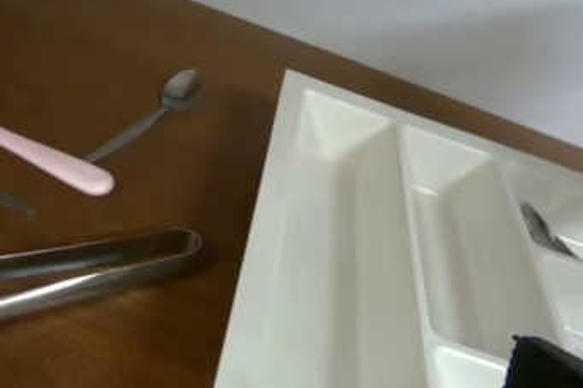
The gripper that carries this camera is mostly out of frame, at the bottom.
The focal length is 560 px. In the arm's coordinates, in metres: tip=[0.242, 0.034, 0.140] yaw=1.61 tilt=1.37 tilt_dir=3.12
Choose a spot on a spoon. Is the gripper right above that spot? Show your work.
Spoon: at (183, 86)
Where the gripper would land: below the image
Gap right in the image ~ -0.009 m
Gap up in the image ~ 0.354 m
Image right, in the arm's axes = (cos(yaw), sin(yaw)) = (cos(1.61), sin(1.61)) = (-0.039, 0.999)
Image up, in the arm's axes = (-sin(yaw), cos(yaw)) = (-0.999, -0.039)
Move = gap right * image right + gap up * image up = -0.009 * (-0.039, 0.999) + 0.354 * (-0.999, -0.039) = (-0.353, -0.023) m
New position = tip + move = (0.242, 0.034) + (-0.353, -0.023) = (-0.111, 0.011) m
Length of the move = sqrt((-0.353)**2 + (-0.023)**2) = 0.354 m
Lined up (within 0.02 m)? 0.354 >= 0.02, so no
